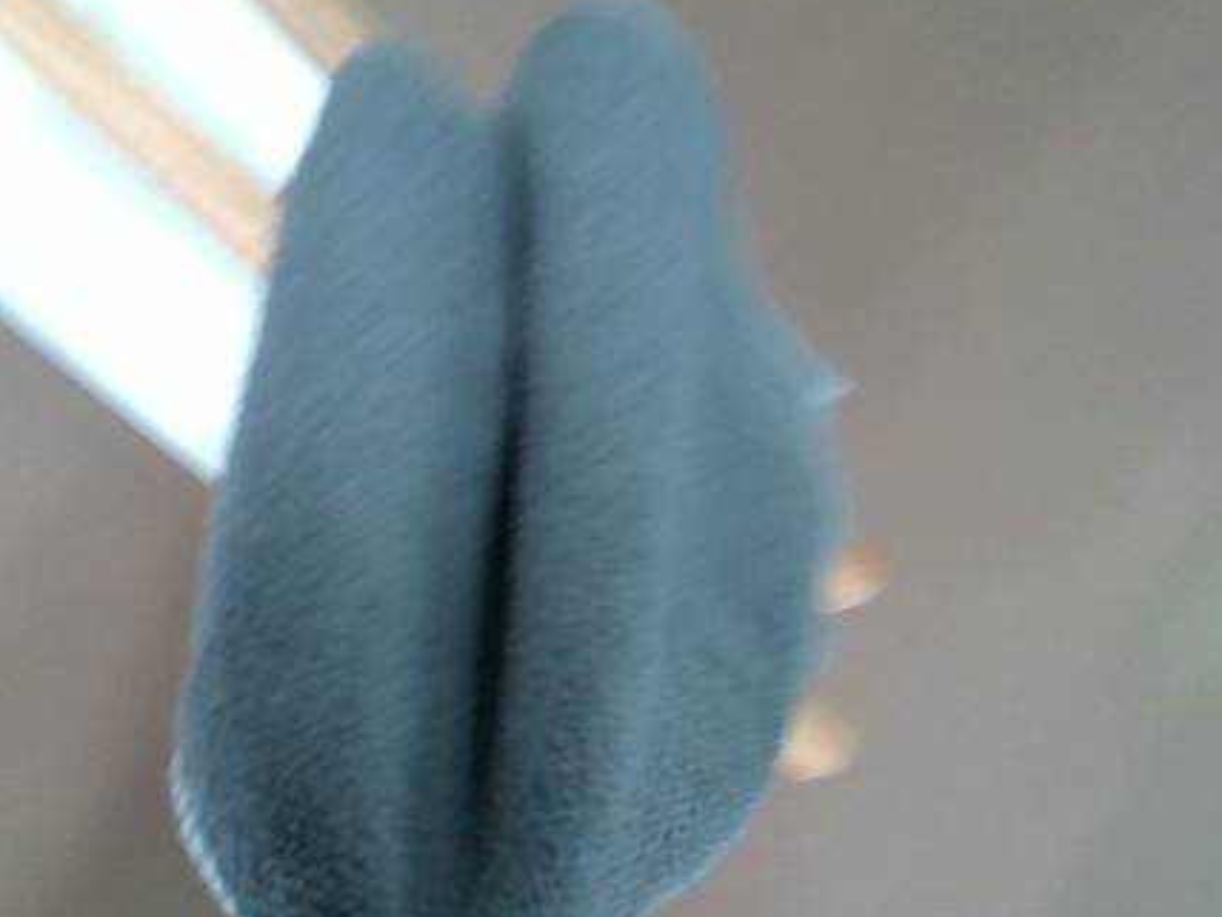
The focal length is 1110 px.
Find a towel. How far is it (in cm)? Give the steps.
Pixel: (529, 515)
Edges: (226, 481), (816, 588)
Apparent span = √((816 − 226)² + (588 − 481)²) = 600 px
Real span ≈ 7.7 cm
Distance from the camera = focal length × real span ÷ apparent span = 1110 × 7.7 ÷ 600 = 14.2 cm
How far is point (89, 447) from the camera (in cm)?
29.1
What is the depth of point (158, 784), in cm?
31.5
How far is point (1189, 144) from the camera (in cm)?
40.1
